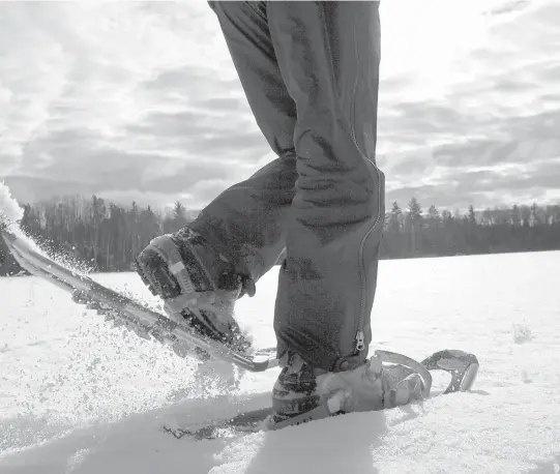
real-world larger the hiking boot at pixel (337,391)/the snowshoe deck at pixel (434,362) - the snowshoe deck
